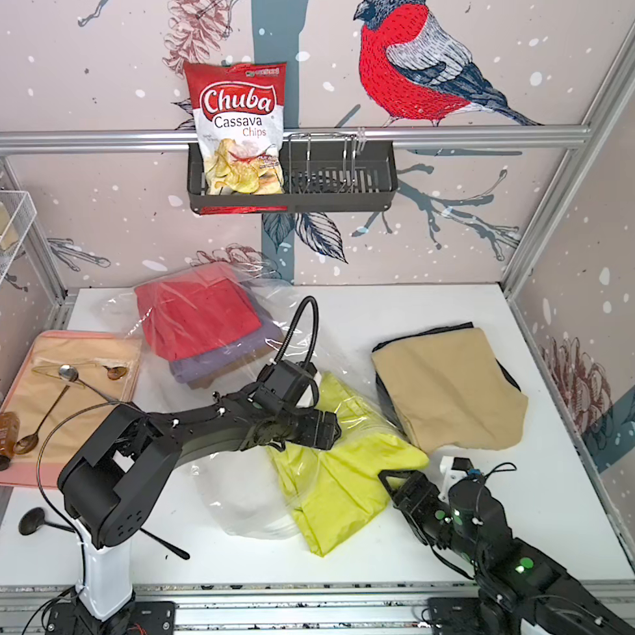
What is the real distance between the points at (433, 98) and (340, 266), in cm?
44.7
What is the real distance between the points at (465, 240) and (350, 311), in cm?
33.5
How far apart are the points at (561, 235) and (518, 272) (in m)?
0.15
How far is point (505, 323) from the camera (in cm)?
119.5
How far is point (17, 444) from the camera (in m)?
0.94
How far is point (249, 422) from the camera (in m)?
0.66
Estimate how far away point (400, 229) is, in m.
1.18
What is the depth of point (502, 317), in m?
1.19
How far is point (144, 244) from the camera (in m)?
1.16
